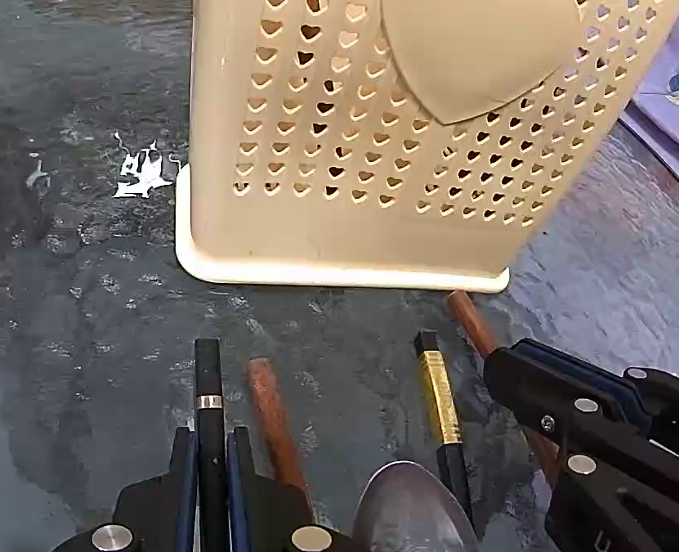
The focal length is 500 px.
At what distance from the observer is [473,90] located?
12.3cm

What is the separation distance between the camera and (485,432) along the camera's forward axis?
0.158 m

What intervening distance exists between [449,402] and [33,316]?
134 millimetres

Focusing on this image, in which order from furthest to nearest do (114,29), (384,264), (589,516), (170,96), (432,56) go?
(114,29) → (170,96) → (384,264) → (432,56) → (589,516)

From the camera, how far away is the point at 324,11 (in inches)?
3.93

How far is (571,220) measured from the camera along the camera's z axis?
269mm

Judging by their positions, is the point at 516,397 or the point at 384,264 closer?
the point at 516,397

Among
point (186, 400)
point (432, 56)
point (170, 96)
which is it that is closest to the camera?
point (432, 56)

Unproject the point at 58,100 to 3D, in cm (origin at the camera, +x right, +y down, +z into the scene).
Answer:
(-13.7, -9.3, 21.5)

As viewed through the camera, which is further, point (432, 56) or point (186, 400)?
point (186, 400)

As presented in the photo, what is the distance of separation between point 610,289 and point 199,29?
0.230 m

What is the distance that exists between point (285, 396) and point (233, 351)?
0.070 feet

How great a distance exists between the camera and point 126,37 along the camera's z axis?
0.917 feet

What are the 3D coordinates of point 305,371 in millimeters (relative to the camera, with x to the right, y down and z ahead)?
(-10, 29, 152)

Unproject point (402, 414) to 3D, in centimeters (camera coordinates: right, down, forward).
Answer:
(2.1, 4.2, 15.3)

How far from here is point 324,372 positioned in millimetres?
154

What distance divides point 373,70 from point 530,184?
2.88 inches

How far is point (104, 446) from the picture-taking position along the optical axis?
117 mm

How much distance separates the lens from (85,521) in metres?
0.103

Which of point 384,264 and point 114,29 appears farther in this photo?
point 114,29

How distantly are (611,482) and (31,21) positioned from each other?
0.401 meters

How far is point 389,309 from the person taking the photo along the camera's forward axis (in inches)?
7.07

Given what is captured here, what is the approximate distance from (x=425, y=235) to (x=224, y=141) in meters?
0.076
